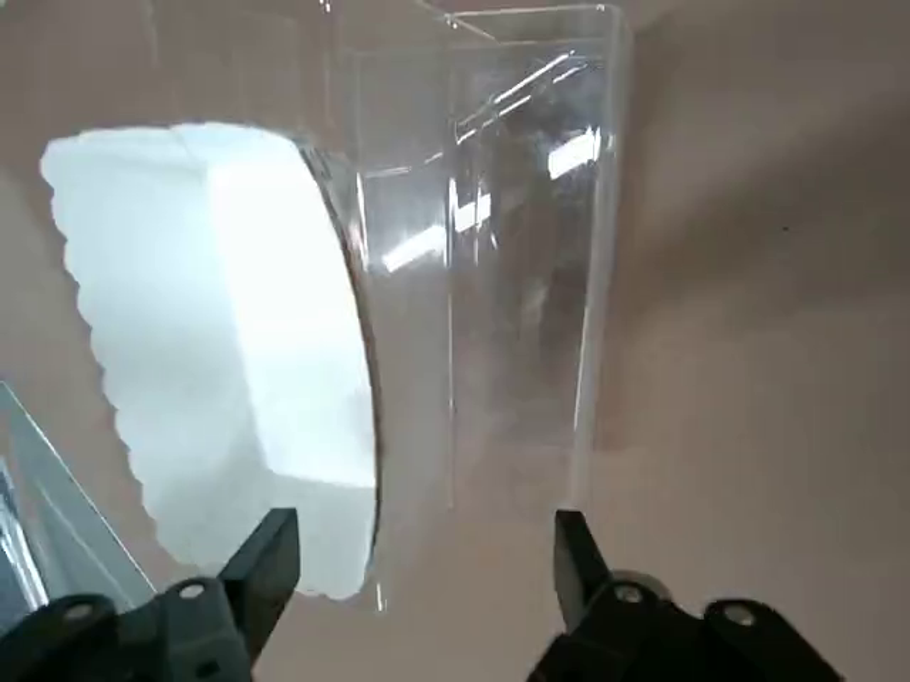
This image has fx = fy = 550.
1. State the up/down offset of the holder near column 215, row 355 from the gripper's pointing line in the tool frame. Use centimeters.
Shift 3.8 cm up to line up.
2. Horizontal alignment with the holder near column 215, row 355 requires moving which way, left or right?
Left!
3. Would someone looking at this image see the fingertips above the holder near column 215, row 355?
No.
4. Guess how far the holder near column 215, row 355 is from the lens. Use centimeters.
Maybe 22.9 cm.
